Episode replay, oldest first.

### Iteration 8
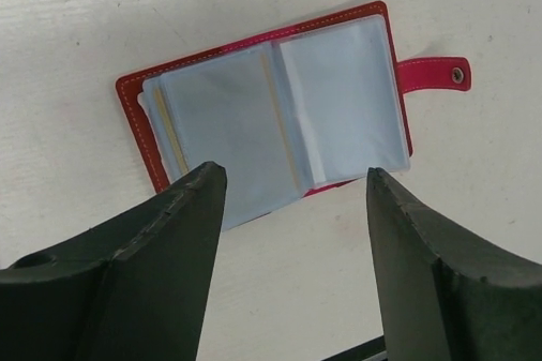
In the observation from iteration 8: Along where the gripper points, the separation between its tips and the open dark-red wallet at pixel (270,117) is 8.8 cm.
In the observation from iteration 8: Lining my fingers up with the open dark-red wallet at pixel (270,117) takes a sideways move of 1.8 cm to the left.

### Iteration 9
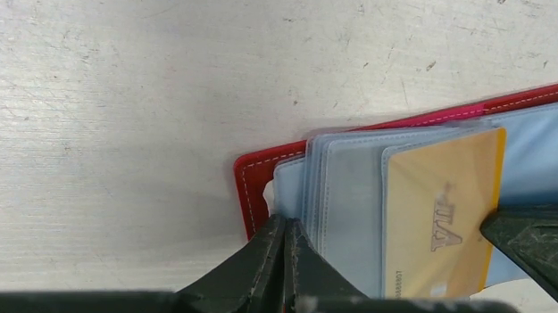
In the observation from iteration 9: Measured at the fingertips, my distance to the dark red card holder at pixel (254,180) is 2.2 cm.
